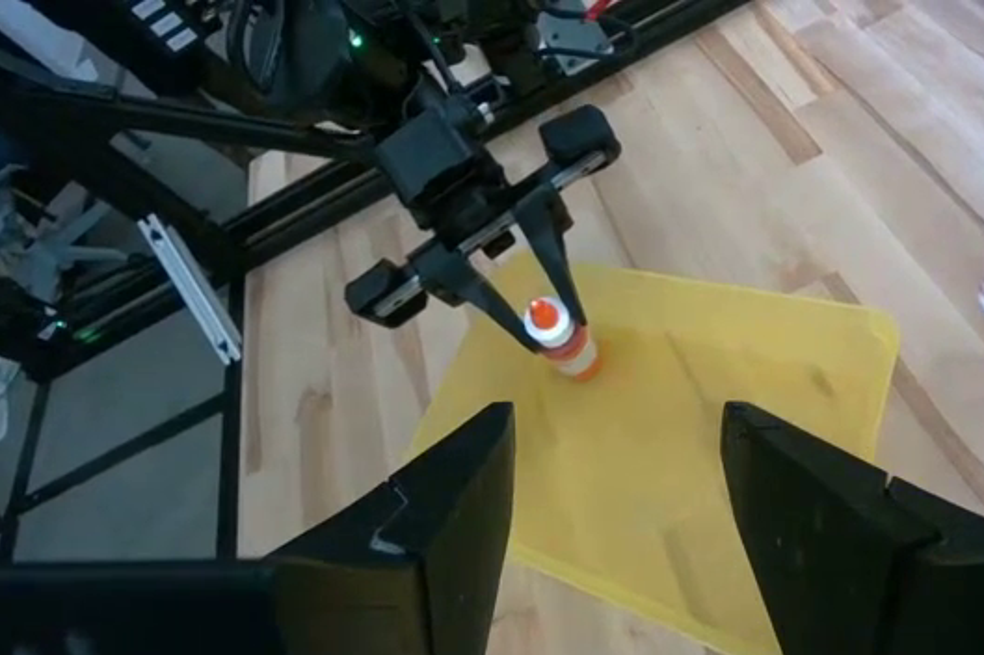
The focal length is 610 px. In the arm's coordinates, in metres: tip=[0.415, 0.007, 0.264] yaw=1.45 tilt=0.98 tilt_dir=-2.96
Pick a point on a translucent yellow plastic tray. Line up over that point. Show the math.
Translucent yellow plastic tray: at (633, 443)
Going straight down, the gripper lands at: (797, 612)
Gap right in the picture ≈ -0.084 m
Gap up in the picture ≈ 0.106 m
Picture right, in the arm's axes = (cos(yaw), sin(yaw)) = (cos(1.45), sin(1.45)) = (0.121, 0.993)
Picture up, in the arm's axes = (-sin(yaw), cos(yaw)) = (-0.993, 0.121)
Move = gap right × picture right + gap up × picture up = -0.084 × (0.121, 0.993) + 0.106 × (-0.993, 0.121) = (-0.115, -0.071) m
Goal = tip + move = (0.415, 0.007) + (-0.115, -0.071) = (0.300, -0.064) m
Length of the move = √((-0.115)² + (-0.071)²) = 0.135 m
Lined up before moving (within 0.02 m)? 0.135 ≥ 0.02, so no
